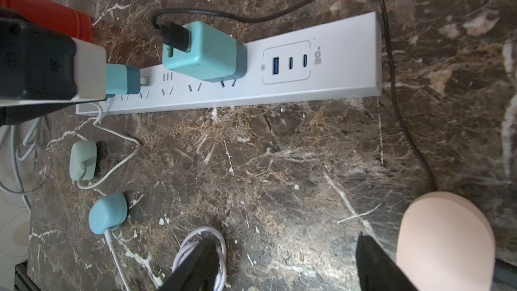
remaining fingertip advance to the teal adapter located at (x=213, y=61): 3.4 in
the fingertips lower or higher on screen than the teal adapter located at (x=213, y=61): lower
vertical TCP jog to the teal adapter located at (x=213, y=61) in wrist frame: up by 2.2 in
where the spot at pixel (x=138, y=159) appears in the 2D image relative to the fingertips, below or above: above
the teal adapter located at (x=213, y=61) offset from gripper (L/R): left by 2.0 in
